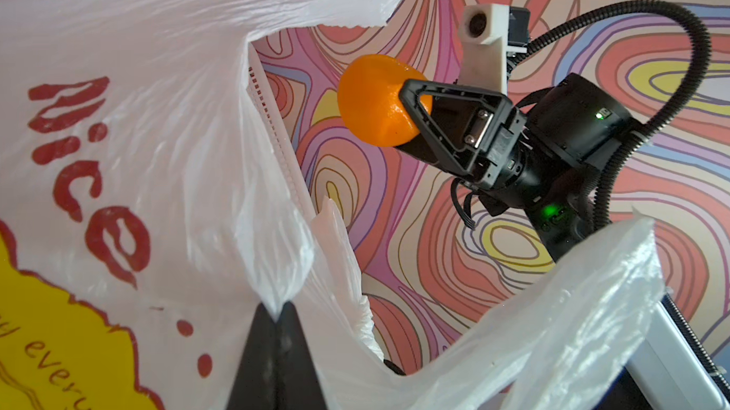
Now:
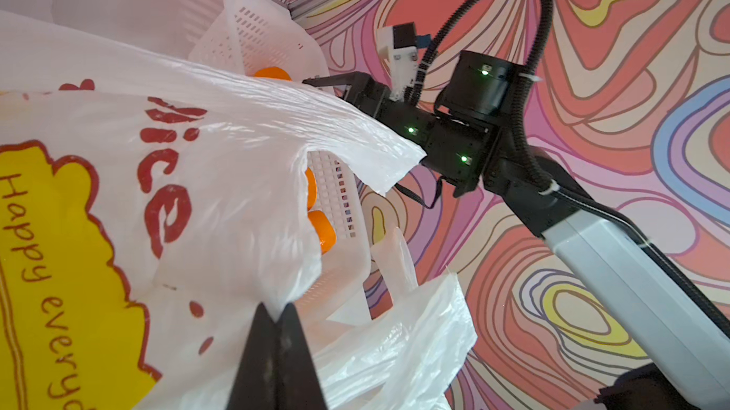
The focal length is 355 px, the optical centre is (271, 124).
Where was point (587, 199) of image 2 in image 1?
moved
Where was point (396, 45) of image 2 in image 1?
moved
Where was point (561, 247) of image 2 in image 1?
moved
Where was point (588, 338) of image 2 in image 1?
[521, 263]
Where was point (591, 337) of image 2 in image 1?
[523, 262]
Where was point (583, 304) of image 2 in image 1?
[516, 236]
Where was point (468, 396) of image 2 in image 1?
[431, 336]
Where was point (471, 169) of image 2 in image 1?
moved
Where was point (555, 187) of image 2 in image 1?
moved
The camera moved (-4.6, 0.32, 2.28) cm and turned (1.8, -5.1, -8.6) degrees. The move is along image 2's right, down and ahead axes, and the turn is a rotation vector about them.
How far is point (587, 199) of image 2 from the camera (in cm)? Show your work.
Same point in image 1: it moved, so can't triangulate
Estimated depth ~ 33.3 cm
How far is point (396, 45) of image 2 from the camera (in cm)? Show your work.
Same point in image 1: it moved, so can't triangulate
Estimated depth ~ 44.0 cm
